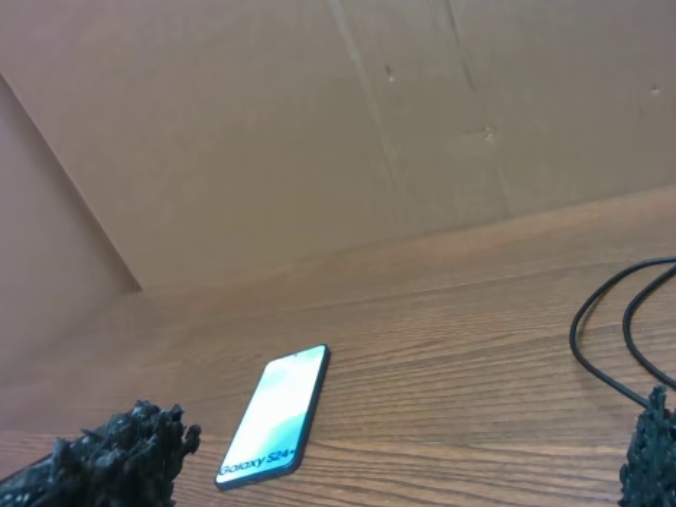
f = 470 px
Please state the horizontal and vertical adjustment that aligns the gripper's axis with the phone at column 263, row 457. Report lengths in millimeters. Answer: 120 left, 236 down
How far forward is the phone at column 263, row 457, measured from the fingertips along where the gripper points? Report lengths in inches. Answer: 8.2
